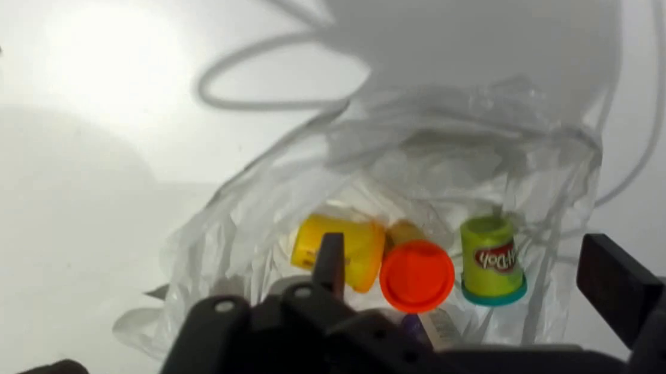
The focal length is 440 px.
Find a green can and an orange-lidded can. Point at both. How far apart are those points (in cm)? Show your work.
Green can: at (489, 264), depth ~ 31.9 cm
Orange-lidded can: at (417, 276), depth ~ 29.3 cm
Offset in the image plane ~ 5.4 cm
Depth offset = 31.9 - 29.3 = 2.6 cm
Distance = sqrt(offset in the image plane**2 + depth offset**2) = sqrt(5.4**2 + 2.6**2) = 6.0 cm
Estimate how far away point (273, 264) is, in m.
0.323
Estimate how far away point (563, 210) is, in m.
0.292
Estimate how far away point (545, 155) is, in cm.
28.8
